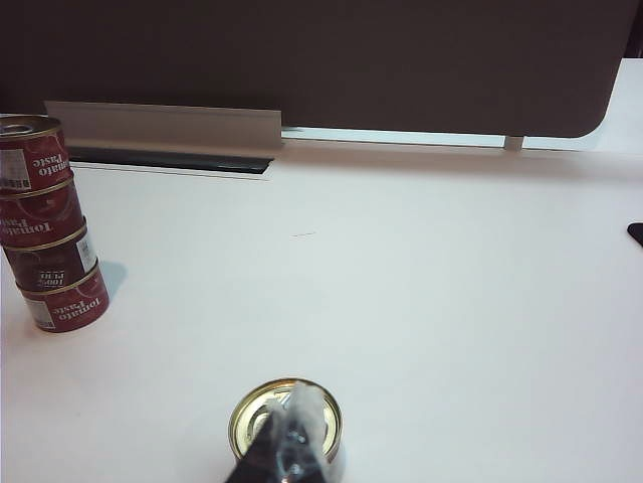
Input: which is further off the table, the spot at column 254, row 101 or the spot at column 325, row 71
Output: the spot at column 325, row 71
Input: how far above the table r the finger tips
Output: 14.5 centimeters
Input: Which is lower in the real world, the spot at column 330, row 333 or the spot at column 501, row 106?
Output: the spot at column 330, row 333
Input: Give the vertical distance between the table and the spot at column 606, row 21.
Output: 16.5 centimeters
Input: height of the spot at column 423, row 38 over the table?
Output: 14.2 centimeters
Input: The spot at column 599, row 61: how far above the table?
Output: 12.0 centimeters
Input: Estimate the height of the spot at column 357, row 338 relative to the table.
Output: 0.0 centimeters
